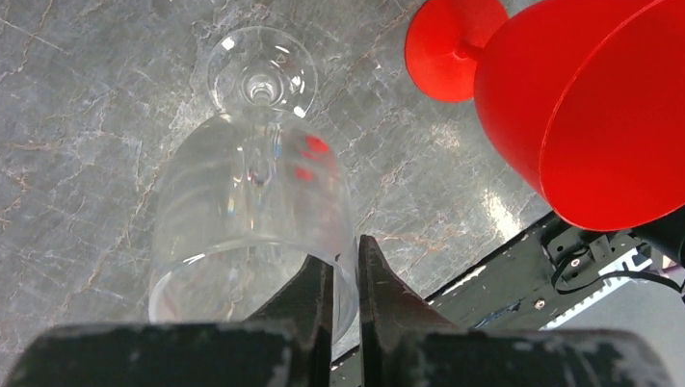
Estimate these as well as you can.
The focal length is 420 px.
<question>How much distance separates the camera from point (x=118, y=103)? Tell me briefly.</question>
<answer>Roughly 25.8 centimetres from the viewpoint.</answer>
<question>distance camera point (x=668, y=6)
Tell me briefly.</question>
<answer>About 13.1 centimetres.</answer>
<question>Estimate the real-world distance between point (x=289, y=77) and point (x=680, y=103). Tell me briefly.</question>
<answer>20.3 centimetres or so.</answer>
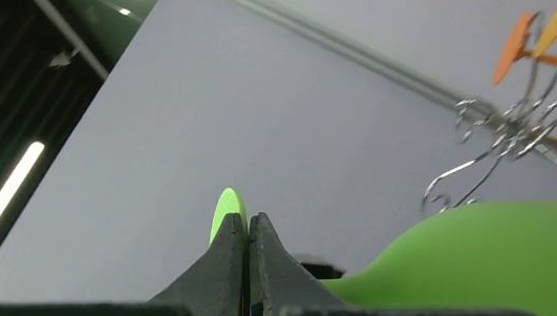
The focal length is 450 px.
<question>How much distance separates the camera from point (x=114, y=248)? Tell me briefly.</question>
<answer>Roughly 85.0 centimetres from the viewpoint.</answer>
<question>distance camera point (x=66, y=211)
Tell me briefly.</question>
<answer>About 86.2 centimetres.</answer>
<question>Estimate the real-world distance between point (x=555, y=24) and point (x=179, y=61). Tell me briefly.</question>
<answer>71.0 centimetres or so.</answer>
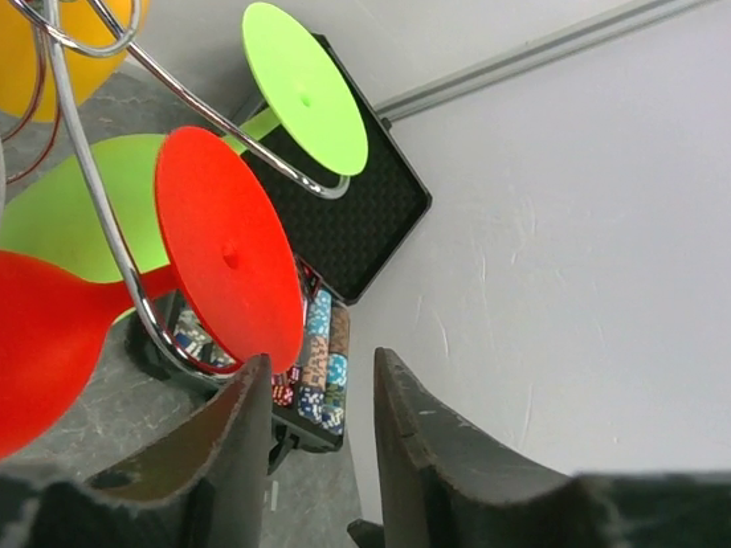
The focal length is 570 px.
<question>How much distance separates the camera from point (x=68, y=28)? Tell me briefly.</question>
<answer>Roughly 24.5 centimetres from the viewpoint.</answer>
<question>distance camera point (x=232, y=81)
Tell me briefly.</question>
<answer>About 72.9 centimetres.</answer>
<question>Estimate the real-world distance between point (x=68, y=28) and point (x=629, y=411). Tell me briefly.</question>
<answer>73.7 centimetres or so.</answer>
